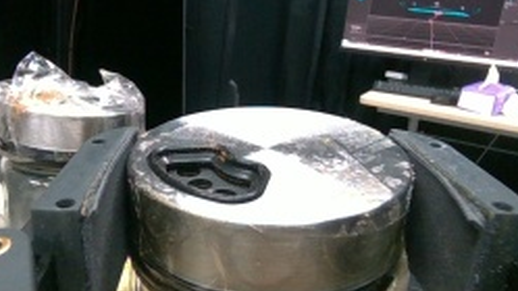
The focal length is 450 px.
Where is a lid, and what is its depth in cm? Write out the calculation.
Position in the image: (273, 186)
Edge pixels: (136, 203), (406, 203)
Span in the image = 406 - 136 = 270 px
Actual span: about 4.1 cm
Depth = focal length * actual span / span in the image = 450 * 4.1 / 270 = 6.8 cm
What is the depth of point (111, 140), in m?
0.089
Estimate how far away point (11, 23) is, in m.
1.346
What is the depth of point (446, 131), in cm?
168.3
